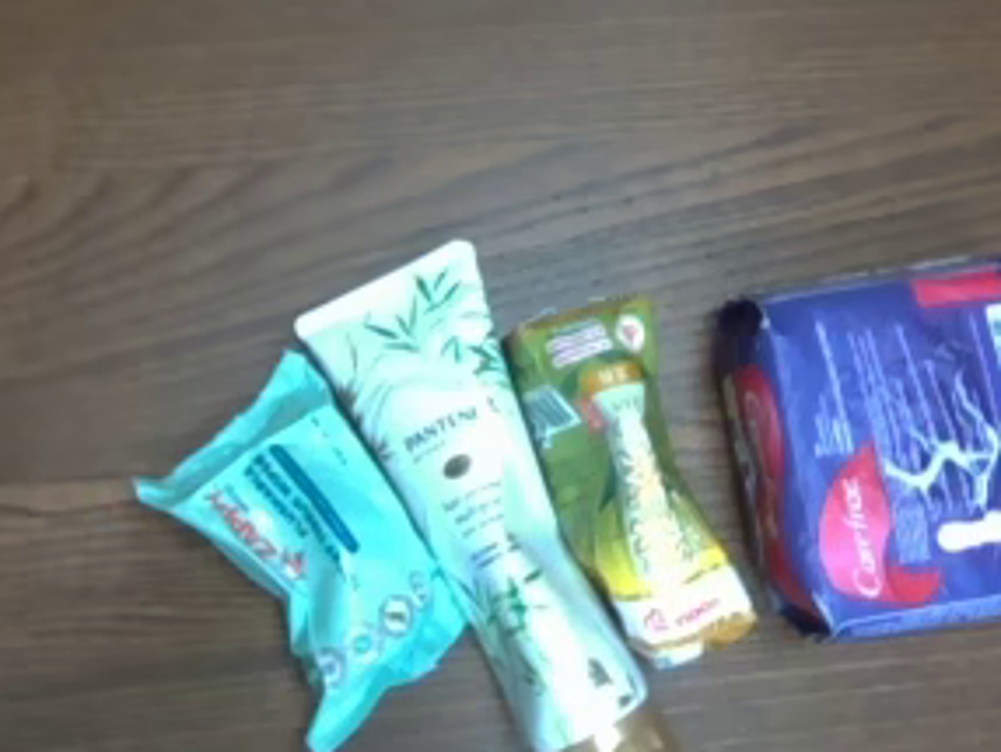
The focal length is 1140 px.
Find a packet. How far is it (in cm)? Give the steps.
Position in the image: (278, 491)
Opposite edges: (226, 430), (395, 683)
Size in the image = sqrt((395 - 226)**2 + (683 - 430)**2) = 304 px
Actual size ~ 11.2 cm
Depth = focal length * actual size / size in the image = 1140 * 11.2 / 304 = 42.0 cm
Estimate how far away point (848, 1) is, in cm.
52.1
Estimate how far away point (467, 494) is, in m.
0.412
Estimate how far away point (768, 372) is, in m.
0.421
